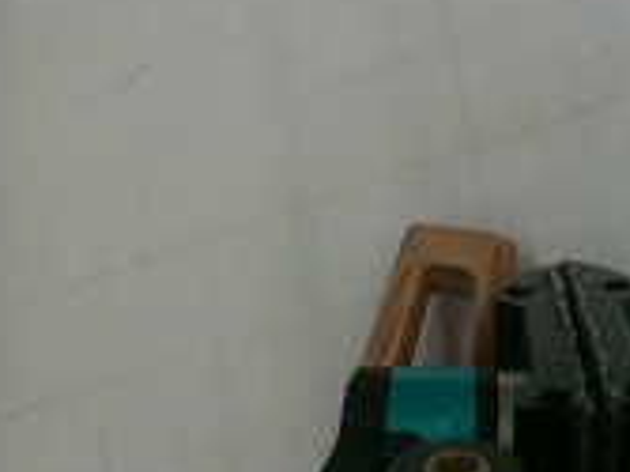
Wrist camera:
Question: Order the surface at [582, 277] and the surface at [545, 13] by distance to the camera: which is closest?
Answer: the surface at [582, 277]

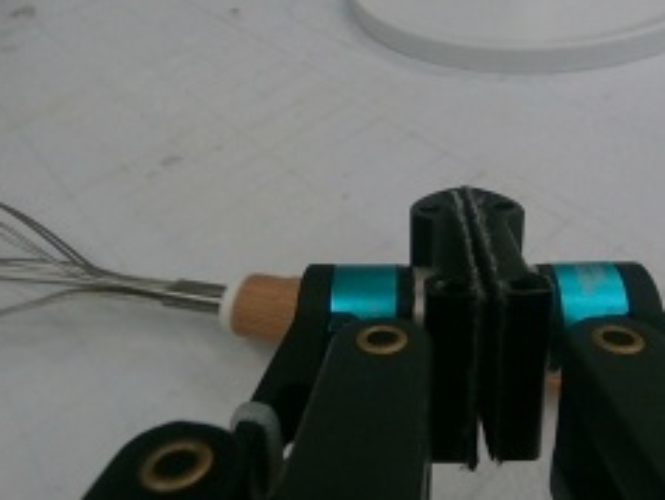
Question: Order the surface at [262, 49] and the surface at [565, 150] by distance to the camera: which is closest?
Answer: the surface at [565, 150]

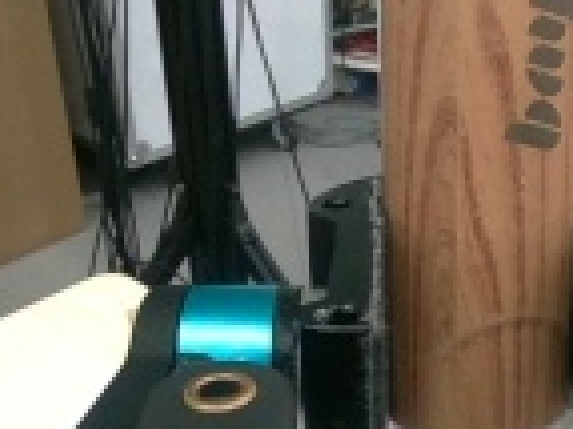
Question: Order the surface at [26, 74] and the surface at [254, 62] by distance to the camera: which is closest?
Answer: the surface at [26, 74]

